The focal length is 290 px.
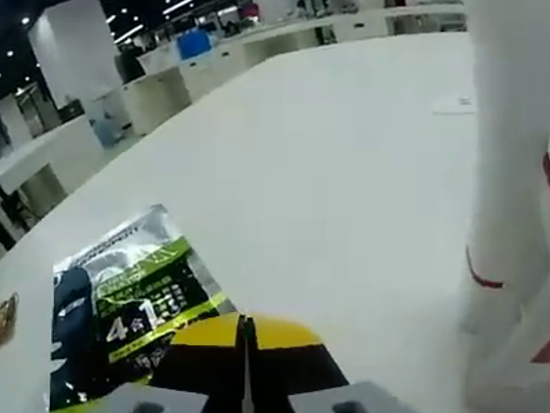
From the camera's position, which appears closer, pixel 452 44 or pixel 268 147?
pixel 268 147

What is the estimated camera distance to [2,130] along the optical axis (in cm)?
323.0

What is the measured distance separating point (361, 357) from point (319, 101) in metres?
0.319

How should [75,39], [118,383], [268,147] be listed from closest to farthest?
[118,383]
[268,147]
[75,39]

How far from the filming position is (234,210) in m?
0.212

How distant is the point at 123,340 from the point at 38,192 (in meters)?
1.829

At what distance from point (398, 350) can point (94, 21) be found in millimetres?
5119

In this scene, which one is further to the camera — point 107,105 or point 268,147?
point 107,105

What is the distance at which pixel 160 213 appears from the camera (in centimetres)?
23.7

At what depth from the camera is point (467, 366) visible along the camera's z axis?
0.083 metres

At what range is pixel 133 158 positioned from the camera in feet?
1.272

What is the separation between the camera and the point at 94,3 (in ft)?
10.244

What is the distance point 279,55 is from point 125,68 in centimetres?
300.7

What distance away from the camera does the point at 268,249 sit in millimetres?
170

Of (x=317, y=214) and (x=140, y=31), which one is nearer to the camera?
(x=317, y=214)

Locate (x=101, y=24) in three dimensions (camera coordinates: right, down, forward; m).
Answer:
(-2.674, -2.861, 3.321)

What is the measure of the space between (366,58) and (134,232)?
514 millimetres

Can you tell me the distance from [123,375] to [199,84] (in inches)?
109.19

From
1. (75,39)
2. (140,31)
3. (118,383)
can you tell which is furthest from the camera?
(140,31)

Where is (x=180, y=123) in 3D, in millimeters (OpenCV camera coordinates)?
(-160, -141, 465)

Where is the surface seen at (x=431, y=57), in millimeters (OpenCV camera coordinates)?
(293, -262, 425)

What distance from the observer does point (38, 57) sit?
3068 mm

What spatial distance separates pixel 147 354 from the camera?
4.95 inches
